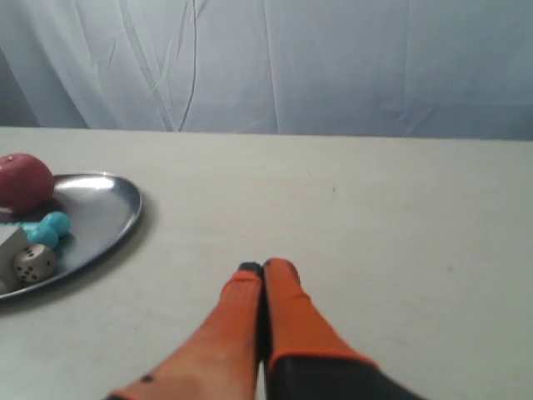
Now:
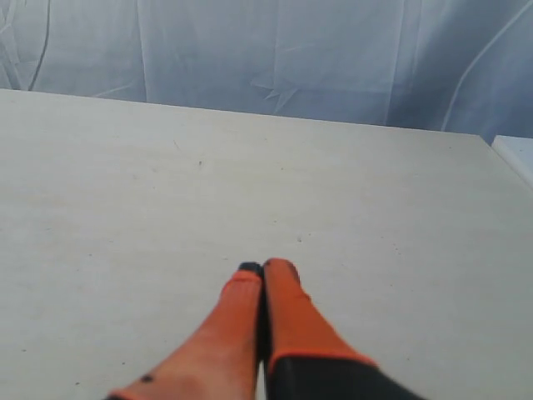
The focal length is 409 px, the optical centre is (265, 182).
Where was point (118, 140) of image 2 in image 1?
[257, 171]
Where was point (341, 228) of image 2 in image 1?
[495, 257]
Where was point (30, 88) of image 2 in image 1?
[180, 129]
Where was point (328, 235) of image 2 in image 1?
[480, 264]
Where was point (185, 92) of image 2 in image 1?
[313, 122]
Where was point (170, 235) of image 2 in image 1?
[309, 260]
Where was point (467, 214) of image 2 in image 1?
out of view
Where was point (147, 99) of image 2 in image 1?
[279, 131]
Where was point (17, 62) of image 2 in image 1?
[170, 108]
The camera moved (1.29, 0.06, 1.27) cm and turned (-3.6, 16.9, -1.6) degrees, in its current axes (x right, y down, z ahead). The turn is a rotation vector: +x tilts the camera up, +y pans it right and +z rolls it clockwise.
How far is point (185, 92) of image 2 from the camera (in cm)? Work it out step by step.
Same point in image 1: (313, 122)
Lens distortion: small
Without the rotation = (313, 122) rotated by (3.6, -16.9, 1.6) degrees = (193, 94)
Parallax in x = 193 − 185 = 8 px, too small to triangulate
Depth ≈ 82.7 cm
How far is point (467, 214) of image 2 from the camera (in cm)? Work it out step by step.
Same point in image 1: out of view, so can't triangulate
Depth ≈ 49.3 cm
